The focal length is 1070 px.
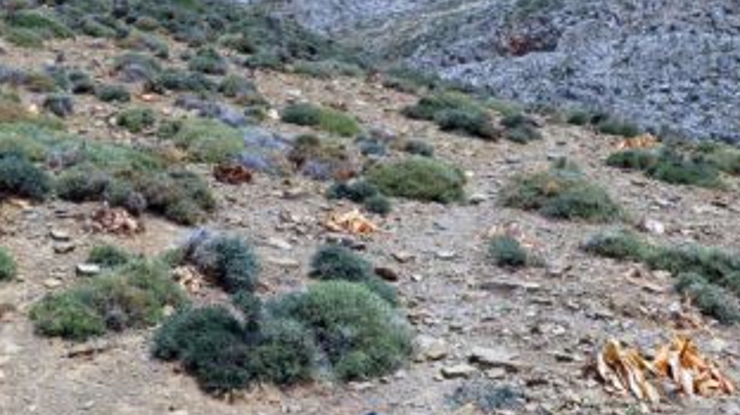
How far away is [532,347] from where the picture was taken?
35.5 feet

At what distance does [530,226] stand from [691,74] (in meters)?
24.1

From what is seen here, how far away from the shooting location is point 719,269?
44.3 feet

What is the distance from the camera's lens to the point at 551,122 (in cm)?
2537

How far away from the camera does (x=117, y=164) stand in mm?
14022

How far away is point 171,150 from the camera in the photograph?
53.6 ft

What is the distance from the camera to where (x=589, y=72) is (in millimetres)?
39562

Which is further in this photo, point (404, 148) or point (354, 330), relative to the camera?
point (404, 148)

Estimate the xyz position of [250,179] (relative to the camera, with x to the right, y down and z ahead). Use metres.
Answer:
(-1.77, -0.41, 15.74)

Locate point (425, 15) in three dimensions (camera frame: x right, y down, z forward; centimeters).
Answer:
(306, -1087, 6122)

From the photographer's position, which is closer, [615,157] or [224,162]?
[224,162]

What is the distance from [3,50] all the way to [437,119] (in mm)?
9358

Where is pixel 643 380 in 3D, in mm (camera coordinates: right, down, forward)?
(2313, 1477, 10075)

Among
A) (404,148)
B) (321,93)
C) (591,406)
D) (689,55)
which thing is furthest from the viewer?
(689,55)

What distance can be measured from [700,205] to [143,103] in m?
9.64

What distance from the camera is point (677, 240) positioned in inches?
618

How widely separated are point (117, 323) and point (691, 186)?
484 inches

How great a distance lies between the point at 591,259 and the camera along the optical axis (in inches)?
550

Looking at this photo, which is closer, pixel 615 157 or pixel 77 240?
pixel 77 240

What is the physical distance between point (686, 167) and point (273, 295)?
434 inches

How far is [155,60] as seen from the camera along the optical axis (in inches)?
926

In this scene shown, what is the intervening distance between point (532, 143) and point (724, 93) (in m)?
16.2

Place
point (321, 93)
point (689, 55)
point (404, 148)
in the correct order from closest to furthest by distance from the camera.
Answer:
1. point (404, 148)
2. point (321, 93)
3. point (689, 55)
